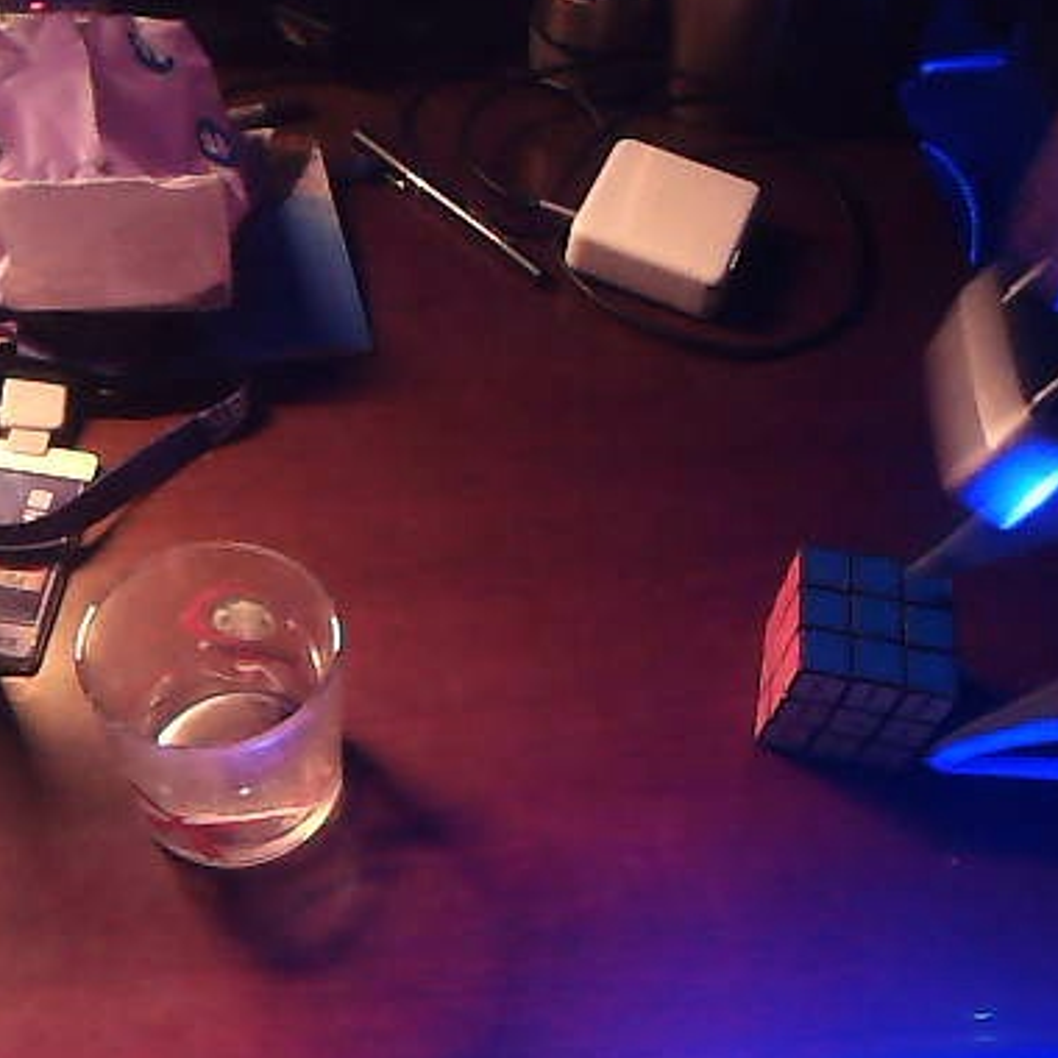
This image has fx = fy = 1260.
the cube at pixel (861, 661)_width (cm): 7.5
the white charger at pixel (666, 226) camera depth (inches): 24.2
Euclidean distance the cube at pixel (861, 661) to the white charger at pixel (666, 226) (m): 0.271
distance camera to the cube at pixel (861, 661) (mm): 448
